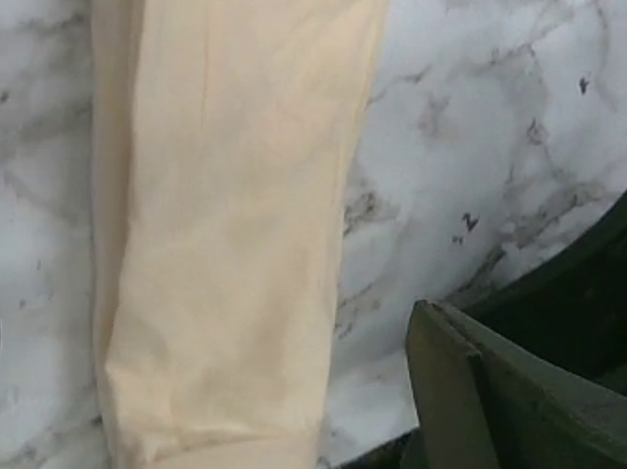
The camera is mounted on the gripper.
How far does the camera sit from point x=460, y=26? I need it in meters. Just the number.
0.268
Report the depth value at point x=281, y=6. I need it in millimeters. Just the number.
203
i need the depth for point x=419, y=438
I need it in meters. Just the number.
0.337
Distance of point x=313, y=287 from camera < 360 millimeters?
yep
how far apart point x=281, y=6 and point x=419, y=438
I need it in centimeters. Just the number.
21.3
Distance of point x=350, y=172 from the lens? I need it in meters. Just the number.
0.258
